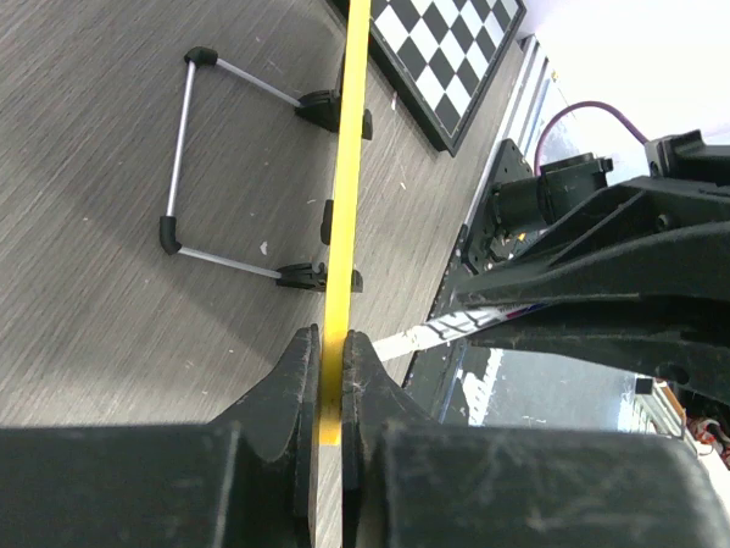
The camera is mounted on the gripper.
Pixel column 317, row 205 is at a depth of 45 cm.
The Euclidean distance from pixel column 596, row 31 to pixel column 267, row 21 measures 53 cm.
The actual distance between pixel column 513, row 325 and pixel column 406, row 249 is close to 32 cm.
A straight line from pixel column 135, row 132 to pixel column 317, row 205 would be 16 cm long.
